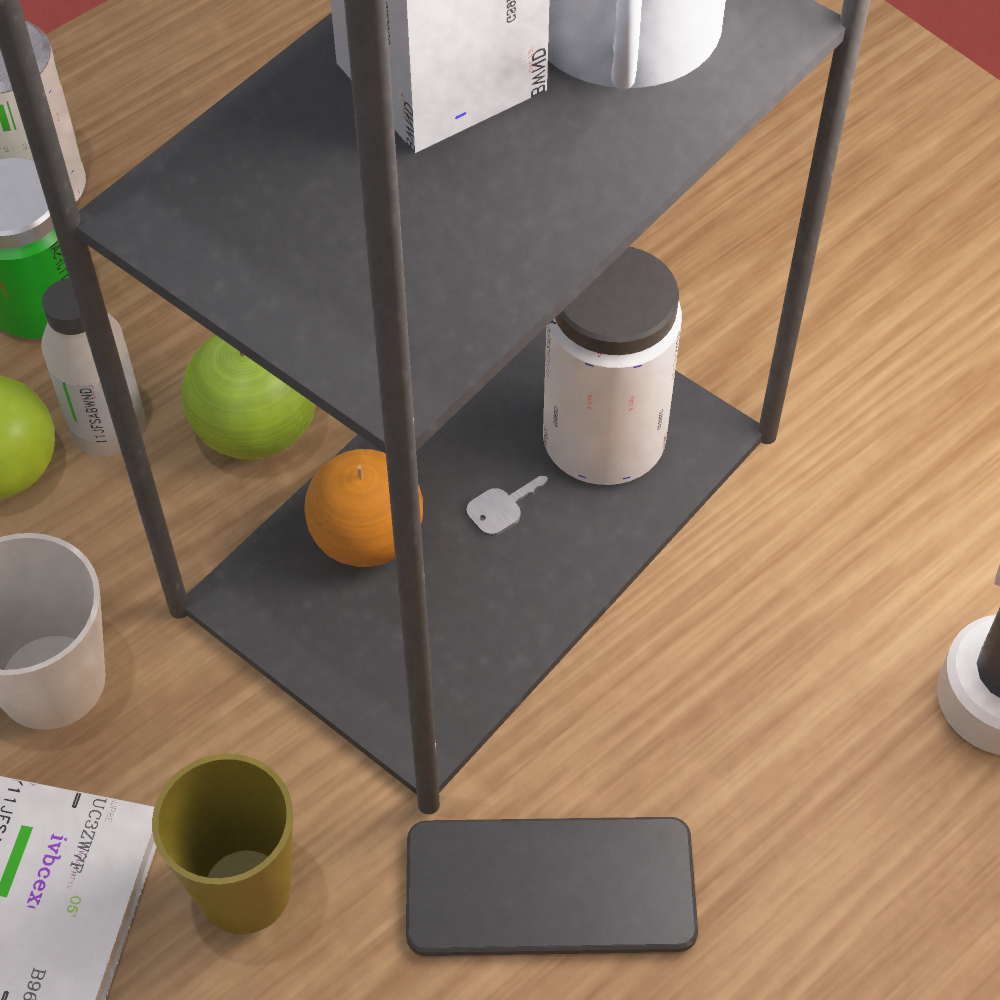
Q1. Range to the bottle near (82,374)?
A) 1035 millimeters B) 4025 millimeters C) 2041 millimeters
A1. A

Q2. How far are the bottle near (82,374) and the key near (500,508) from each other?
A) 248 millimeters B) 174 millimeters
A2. A

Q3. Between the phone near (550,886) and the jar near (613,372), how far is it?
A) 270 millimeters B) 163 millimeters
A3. A

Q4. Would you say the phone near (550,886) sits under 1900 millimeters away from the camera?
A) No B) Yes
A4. B

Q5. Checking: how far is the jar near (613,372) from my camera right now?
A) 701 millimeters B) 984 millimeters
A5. B

